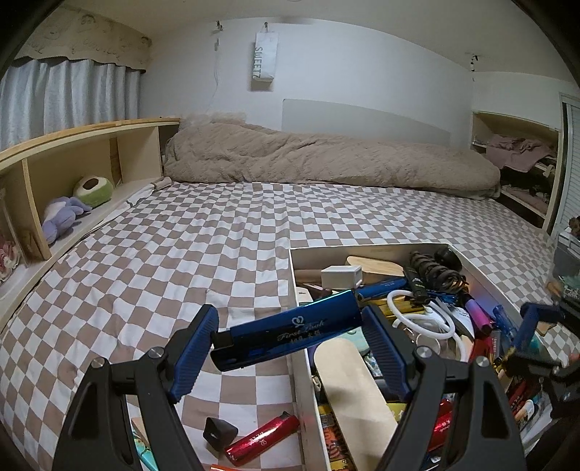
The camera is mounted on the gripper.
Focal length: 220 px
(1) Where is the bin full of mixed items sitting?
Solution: It is sitting on the checkered bedding.
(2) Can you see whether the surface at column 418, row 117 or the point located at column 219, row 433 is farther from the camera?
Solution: surface at column 418, row 117
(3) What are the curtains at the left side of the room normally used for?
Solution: They are used to cover a window for privacy and to block light.
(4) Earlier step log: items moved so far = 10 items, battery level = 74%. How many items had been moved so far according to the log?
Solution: 10 items
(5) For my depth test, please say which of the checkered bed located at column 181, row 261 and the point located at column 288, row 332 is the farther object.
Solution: checkered bed
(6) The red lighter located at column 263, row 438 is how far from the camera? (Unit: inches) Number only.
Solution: 6.0
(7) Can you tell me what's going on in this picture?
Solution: A gripper holds a shiny dark blue object over a checkered bed, beside an open bin packed with assorted small items, with shelves and a rolled blanket in the background.
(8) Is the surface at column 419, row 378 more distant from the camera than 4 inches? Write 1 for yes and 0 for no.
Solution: 0
